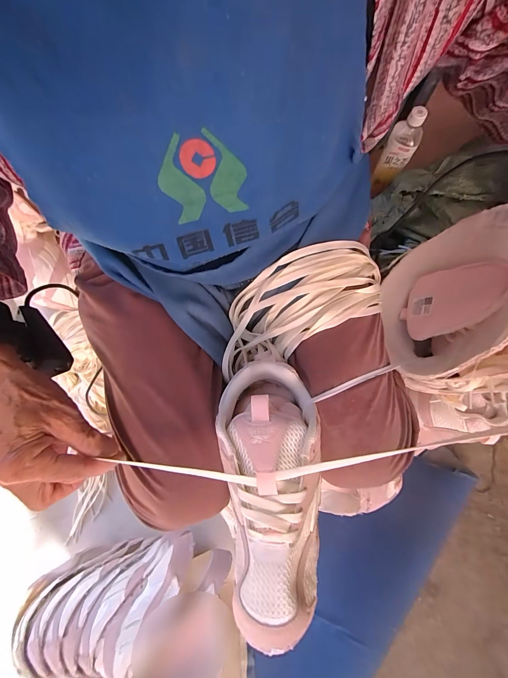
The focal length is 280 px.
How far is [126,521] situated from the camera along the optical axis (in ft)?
2.000

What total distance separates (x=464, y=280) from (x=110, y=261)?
372mm

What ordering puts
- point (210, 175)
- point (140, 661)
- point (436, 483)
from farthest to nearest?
point (436, 483) > point (140, 661) > point (210, 175)

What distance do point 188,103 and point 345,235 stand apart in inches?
7.68

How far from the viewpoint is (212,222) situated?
23.9 centimetres

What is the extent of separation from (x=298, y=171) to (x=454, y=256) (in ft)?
0.721

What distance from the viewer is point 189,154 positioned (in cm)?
19.9

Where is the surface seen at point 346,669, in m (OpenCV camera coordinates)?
(0.170, 0.605, 0.521)

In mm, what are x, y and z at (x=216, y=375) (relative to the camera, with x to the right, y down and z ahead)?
(-41, 41, 317)

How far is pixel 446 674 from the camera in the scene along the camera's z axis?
1.765 ft

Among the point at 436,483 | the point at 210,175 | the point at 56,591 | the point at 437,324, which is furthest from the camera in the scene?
the point at 436,483

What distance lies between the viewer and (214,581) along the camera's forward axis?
47.9 centimetres

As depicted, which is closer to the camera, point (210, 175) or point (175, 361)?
point (210, 175)

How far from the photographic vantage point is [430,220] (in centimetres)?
60.8

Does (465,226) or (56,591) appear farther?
(56,591)

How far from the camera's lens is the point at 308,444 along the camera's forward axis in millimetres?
240

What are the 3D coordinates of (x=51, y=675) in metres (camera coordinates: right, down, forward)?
(-0.318, 0.529, 0.446)

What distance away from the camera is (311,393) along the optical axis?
285 millimetres

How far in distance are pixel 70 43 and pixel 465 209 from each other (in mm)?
685

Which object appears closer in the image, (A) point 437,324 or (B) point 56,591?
(A) point 437,324

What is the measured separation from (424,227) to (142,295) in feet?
2.000

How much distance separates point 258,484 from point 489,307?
0.878 ft

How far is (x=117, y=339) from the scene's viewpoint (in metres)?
0.290
